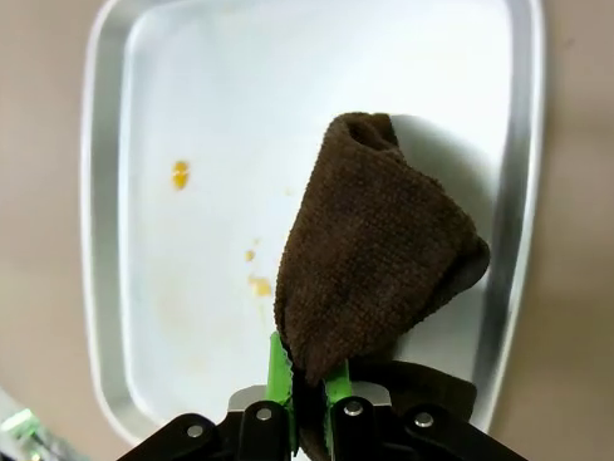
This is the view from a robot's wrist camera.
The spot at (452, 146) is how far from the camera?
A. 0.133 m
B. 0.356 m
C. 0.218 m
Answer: C.
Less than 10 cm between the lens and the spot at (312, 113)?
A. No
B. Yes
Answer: A.
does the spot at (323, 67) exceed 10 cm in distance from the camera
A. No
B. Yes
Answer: B.
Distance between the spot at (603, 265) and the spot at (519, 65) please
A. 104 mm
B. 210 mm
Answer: A.
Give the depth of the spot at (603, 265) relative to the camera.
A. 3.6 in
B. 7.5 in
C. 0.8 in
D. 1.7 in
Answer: B.
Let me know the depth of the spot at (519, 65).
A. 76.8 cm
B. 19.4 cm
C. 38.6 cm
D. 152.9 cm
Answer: B.
